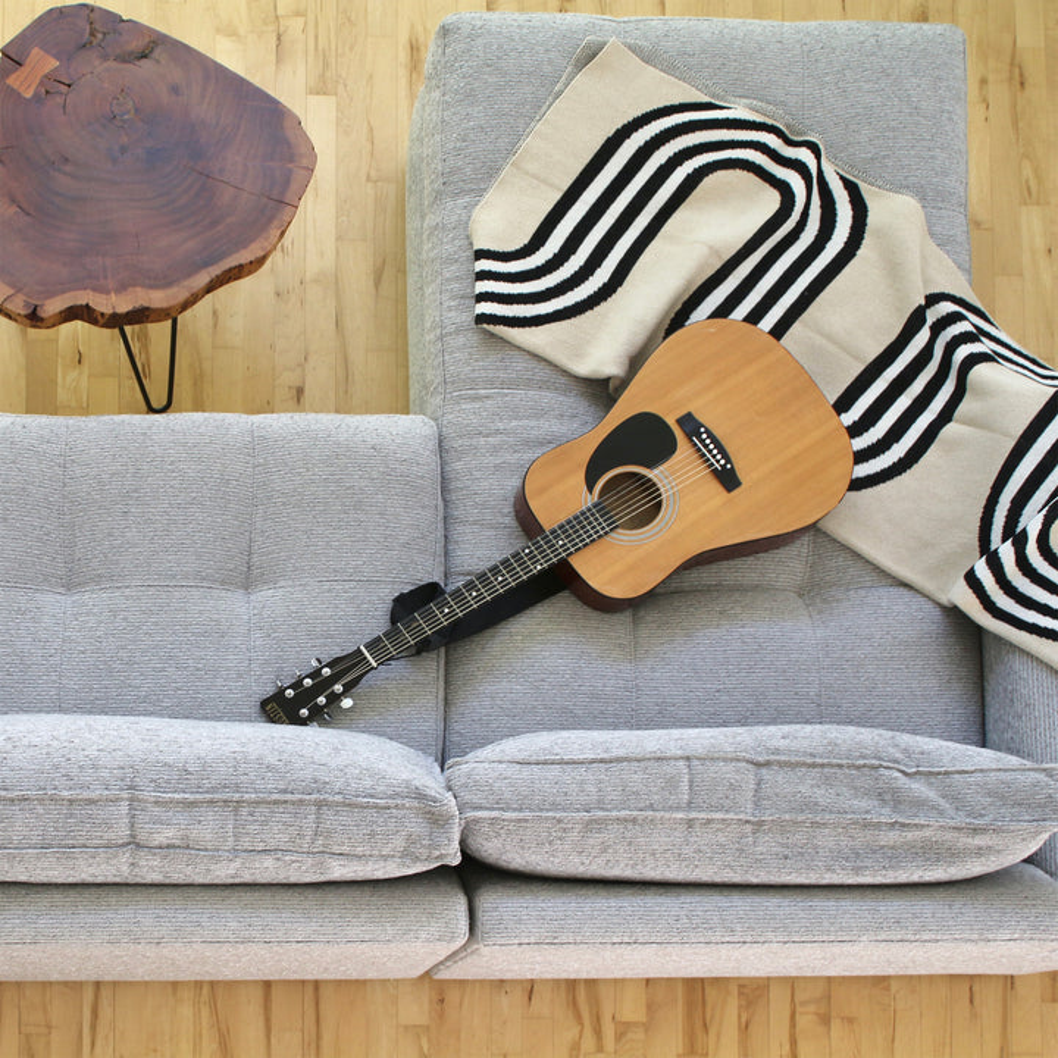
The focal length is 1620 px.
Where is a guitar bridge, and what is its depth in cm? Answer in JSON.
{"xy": [710, 450], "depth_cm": 259.9}
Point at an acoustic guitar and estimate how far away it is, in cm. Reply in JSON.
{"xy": [645, 492], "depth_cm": 259.7}
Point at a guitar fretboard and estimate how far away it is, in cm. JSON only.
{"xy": [488, 585], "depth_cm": 255.8}
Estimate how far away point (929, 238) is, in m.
2.73
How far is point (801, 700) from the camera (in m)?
2.60
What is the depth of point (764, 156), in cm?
270.7
